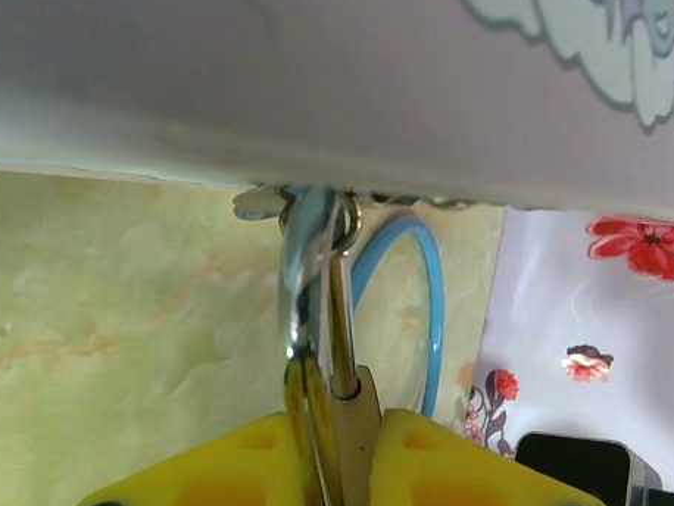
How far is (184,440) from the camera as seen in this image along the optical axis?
0.17 metres

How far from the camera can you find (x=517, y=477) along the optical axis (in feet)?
0.23

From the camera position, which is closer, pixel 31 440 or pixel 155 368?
pixel 31 440

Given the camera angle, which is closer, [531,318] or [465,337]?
[465,337]

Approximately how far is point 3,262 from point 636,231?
59.5 centimetres

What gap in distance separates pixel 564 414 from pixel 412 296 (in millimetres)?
333

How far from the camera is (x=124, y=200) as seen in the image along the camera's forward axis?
0.448 ft

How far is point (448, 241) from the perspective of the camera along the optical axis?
1.304 feet

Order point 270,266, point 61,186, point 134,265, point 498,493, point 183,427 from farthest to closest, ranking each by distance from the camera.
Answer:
point 270,266
point 183,427
point 134,265
point 61,186
point 498,493

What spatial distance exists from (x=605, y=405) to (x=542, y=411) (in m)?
0.06

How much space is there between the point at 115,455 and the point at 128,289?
44 mm

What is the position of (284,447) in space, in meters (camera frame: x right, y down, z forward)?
(-0.007, 0.026, 0.078)

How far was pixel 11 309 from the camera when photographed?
11.6 centimetres

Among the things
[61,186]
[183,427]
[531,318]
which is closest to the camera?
[61,186]

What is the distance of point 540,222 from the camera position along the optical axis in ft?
2.03

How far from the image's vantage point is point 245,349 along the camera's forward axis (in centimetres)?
19.5

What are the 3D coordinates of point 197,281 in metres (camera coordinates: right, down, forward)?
(-0.040, 0.008, 0.167)

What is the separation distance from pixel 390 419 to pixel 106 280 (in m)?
0.08

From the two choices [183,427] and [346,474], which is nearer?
[346,474]

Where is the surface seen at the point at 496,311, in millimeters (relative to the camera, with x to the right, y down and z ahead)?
(172, 62, 627)

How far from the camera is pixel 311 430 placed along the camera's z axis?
7.1 cm

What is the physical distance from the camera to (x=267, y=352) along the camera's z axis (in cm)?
20.8

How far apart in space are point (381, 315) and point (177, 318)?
159 mm
